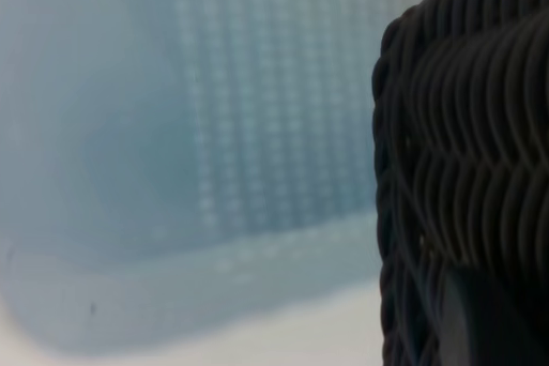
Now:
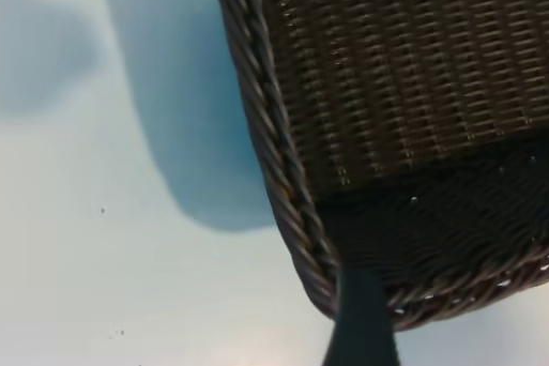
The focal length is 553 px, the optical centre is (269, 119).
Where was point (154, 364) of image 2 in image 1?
out of view
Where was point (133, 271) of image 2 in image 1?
[120, 362]
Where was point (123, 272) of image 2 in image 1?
[108, 361]
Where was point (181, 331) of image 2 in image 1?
out of view
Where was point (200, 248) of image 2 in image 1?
[208, 346]
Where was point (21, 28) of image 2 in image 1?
[71, 4]
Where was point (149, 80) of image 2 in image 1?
[204, 116]
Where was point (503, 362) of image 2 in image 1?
out of view
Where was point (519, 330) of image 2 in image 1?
out of view
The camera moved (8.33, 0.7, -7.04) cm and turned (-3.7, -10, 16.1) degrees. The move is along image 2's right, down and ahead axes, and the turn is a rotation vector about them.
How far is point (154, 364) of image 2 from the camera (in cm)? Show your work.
Match in image 1: out of view, so can't triangulate
Depth ≈ 30.7 cm
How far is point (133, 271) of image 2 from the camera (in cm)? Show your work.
Match in image 1: (120, 362)
Lens distortion: small
Corrected for the turn = (120, 362) rotated by (3.7, 10, -16.1) degrees = (285, 333)
Shift in x = 285 − 133 = 152 px
Pixels from centre = 285 − 269 = 16 px
Depth = (focal length × move right − pixels from centre × move ahead) ÷ shift = (553 × 8.33 − 16 × (-7.04)) ÷ 152 = (4606.49 − (-112.64)) ÷ 152 = 4719.13 ÷ 152 = 31.0 cm
